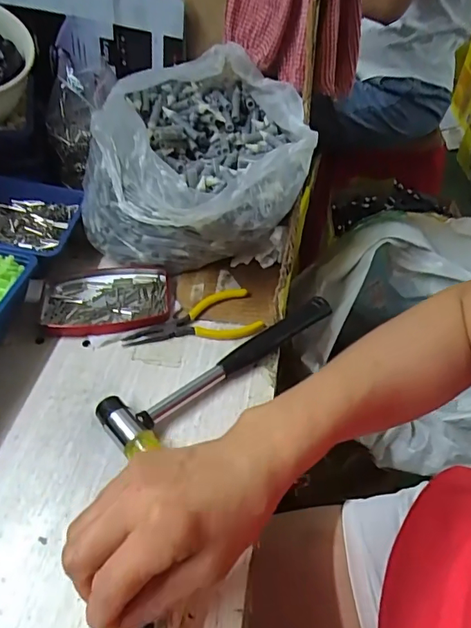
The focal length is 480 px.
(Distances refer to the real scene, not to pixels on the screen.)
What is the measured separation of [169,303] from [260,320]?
9.4 cm

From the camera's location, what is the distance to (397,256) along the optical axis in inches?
25.16

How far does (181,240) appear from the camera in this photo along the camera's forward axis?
1.509ft

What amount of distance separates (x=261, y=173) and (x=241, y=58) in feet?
0.525

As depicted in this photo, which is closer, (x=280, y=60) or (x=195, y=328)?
(x=195, y=328)

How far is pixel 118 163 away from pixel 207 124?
140 millimetres

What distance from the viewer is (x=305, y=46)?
448 mm

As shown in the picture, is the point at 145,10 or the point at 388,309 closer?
the point at 145,10

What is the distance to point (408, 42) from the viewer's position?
103.7 centimetres

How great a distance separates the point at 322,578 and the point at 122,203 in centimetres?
38.4

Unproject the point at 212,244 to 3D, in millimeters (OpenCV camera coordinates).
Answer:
(-22, -67, 461)

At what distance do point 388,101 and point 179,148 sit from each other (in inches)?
29.58

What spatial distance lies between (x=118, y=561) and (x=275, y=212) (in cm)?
32.9

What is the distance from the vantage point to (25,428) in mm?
371

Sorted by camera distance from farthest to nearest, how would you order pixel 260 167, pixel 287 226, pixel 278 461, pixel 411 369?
pixel 287 226 → pixel 260 167 → pixel 411 369 → pixel 278 461

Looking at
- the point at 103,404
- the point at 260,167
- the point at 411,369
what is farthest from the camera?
the point at 260,167

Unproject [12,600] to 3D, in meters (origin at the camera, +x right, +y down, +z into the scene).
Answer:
(-0.133, 0.171, 0.284)

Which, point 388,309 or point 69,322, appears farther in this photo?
point 388,309

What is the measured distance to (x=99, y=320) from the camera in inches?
18.00

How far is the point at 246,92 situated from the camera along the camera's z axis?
0.542m

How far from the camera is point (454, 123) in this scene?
222.2 cm

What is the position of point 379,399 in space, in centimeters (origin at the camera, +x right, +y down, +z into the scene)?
(9.0, 5.3, 29.6)

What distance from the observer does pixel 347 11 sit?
45.3 centimetres
